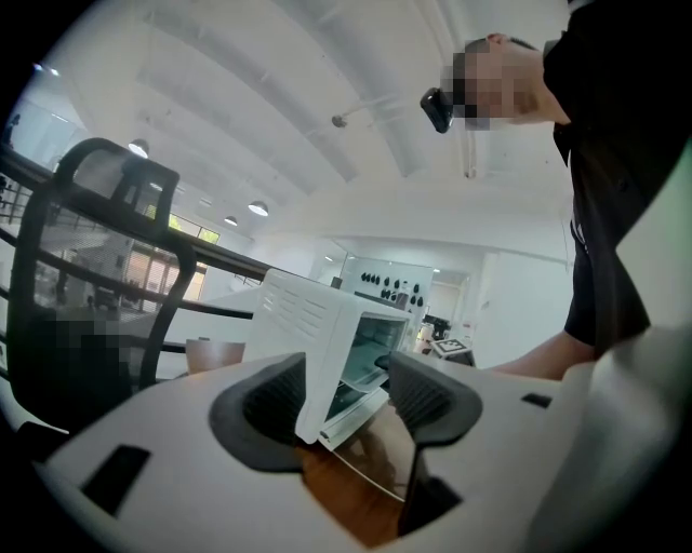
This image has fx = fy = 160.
* **camera-to-pixel (276, 173) distance:** 366 centimeters
* **pixel (410, 205) depth (from camera):** 262 centimeters
* **pixel (280, 160) camera depth:** 325 centimeters
* **pixel (378, 221) depth:** 289 centimeters
* **pixel (358, 319) z distance from camera:** 21 centimeters
* **measured depth of pixel (400, 230):** 260 centimeters
* **distance pixel (400, 230) to pixel (358, 319):** 267 centimeters
* **depth to pixel (331, 306):** 23 centimeters
